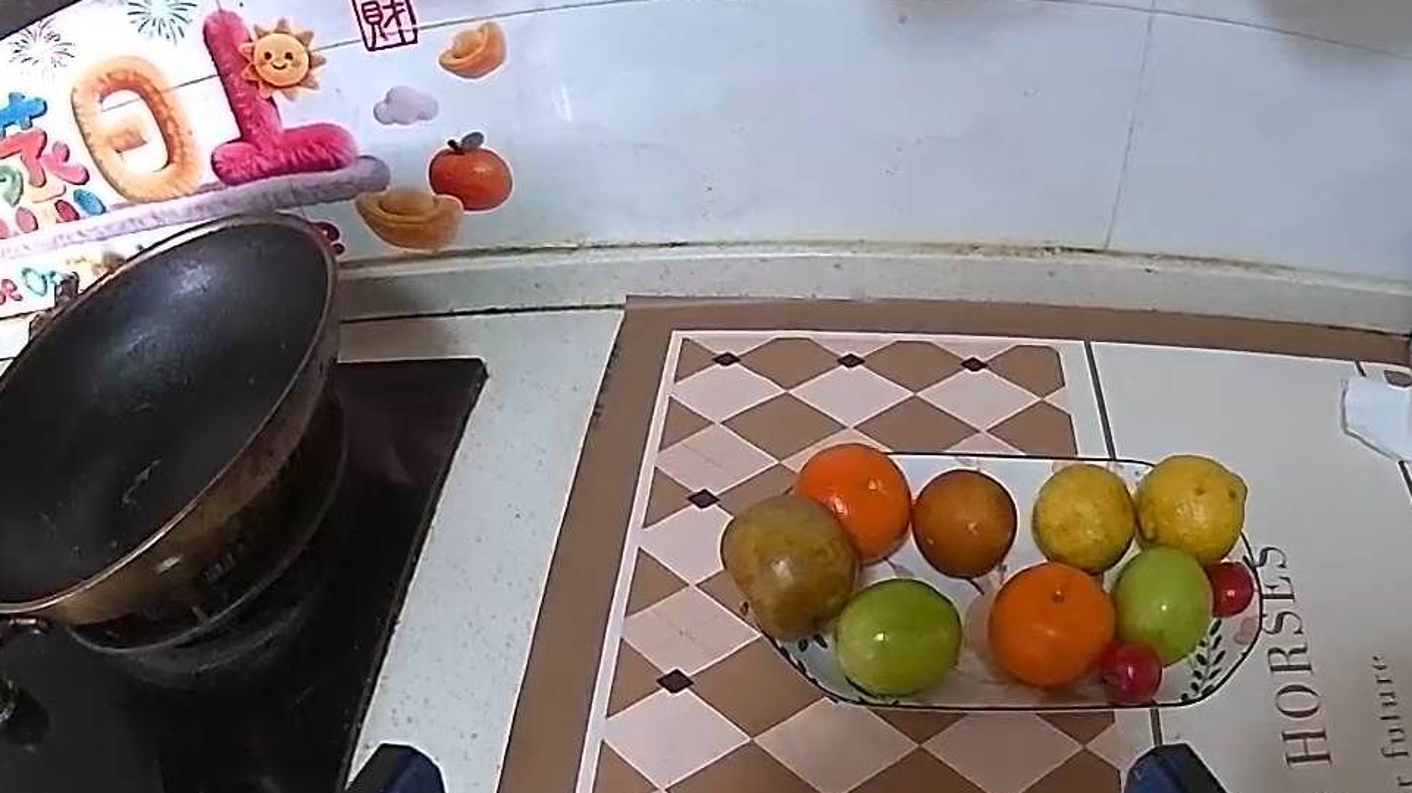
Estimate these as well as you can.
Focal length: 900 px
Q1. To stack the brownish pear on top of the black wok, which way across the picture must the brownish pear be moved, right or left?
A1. left

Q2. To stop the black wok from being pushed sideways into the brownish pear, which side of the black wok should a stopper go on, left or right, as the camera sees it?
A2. right

